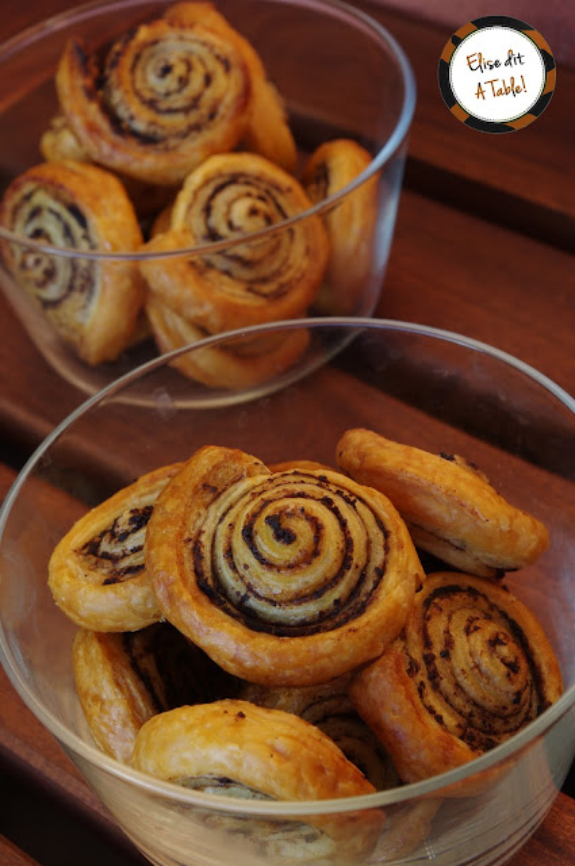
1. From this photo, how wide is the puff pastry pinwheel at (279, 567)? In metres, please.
Around 0.050 m
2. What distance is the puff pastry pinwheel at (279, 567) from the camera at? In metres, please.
Around 0.301 m
